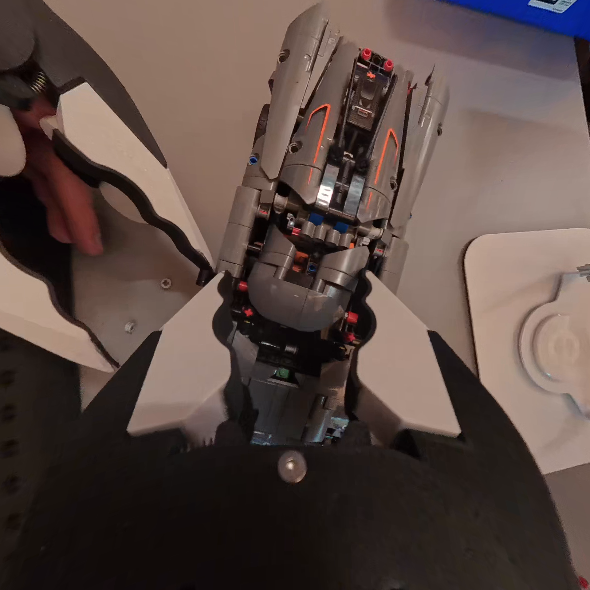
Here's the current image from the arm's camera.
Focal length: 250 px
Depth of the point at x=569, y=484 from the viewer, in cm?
~23.7 centimetres

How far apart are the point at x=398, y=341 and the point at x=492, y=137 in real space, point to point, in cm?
~28.6 centimetres

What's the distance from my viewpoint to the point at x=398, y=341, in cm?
~8.5 centimetres

